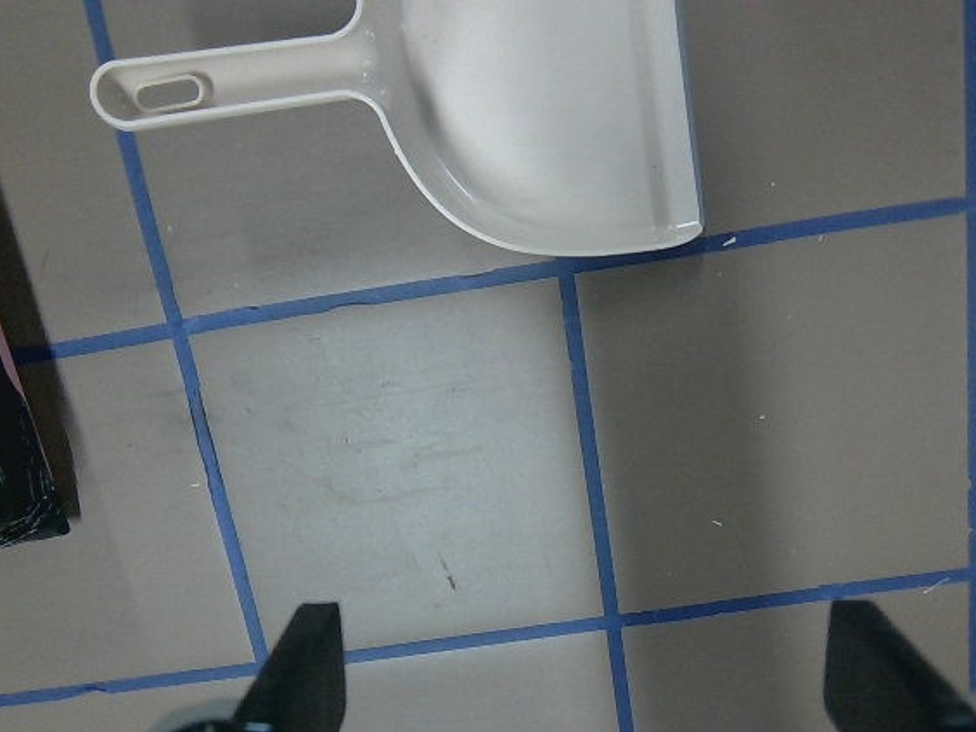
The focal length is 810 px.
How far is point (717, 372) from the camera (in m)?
0.498
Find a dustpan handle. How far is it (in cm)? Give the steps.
Position in the image: (139, 94)
Edges: (99, 112), (374, 48)
Size in the image = sqrt((374 - 99)^2 + (112 - 48)^2) = 282 px
Physical size: about 13.4 cm
Distance = focal length * physical size / size in the image = 810 * 13.4 / 282 = 38.5 cm
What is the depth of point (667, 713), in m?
0.559
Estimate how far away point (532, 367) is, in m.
0.498
